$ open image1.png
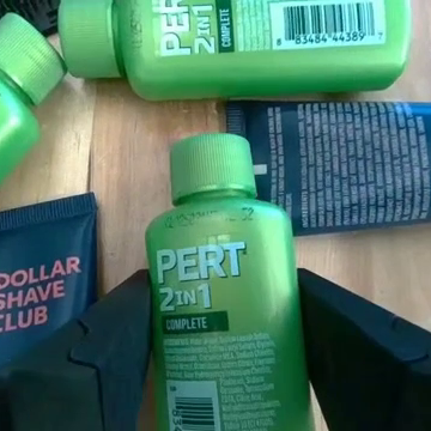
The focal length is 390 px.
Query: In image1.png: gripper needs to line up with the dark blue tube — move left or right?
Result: Right.
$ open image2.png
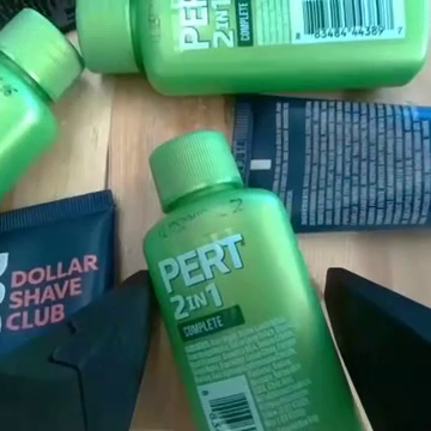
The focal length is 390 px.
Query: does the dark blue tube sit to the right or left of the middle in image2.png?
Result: Right.
